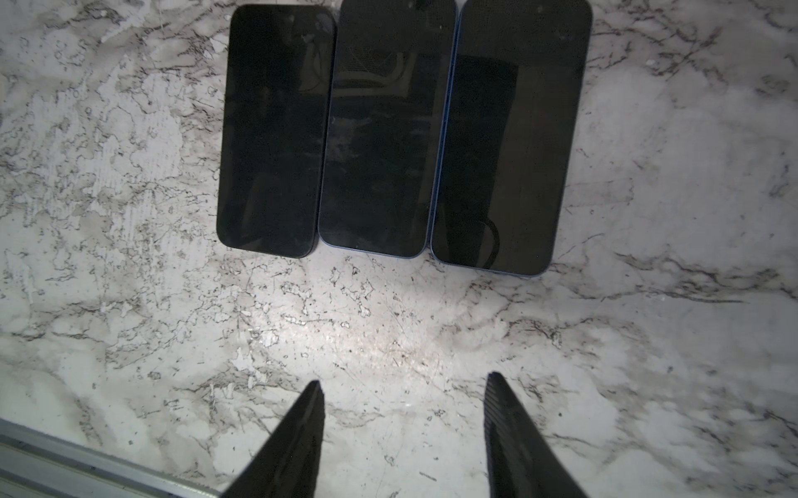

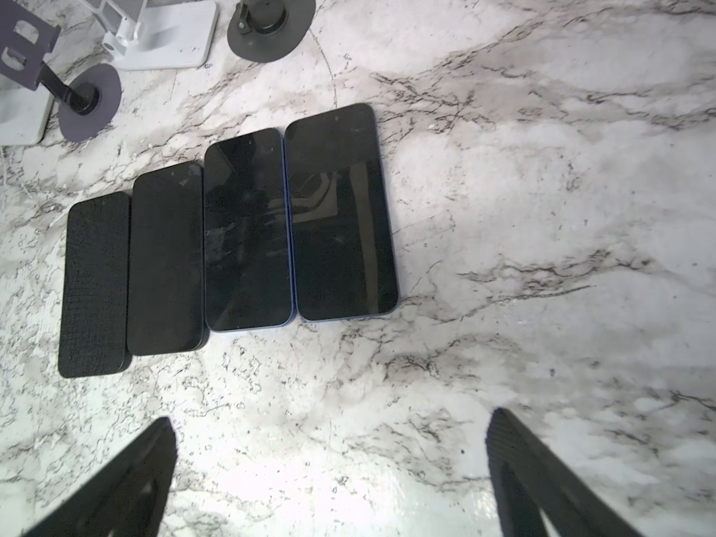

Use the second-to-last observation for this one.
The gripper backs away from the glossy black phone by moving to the left.
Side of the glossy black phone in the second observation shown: left.
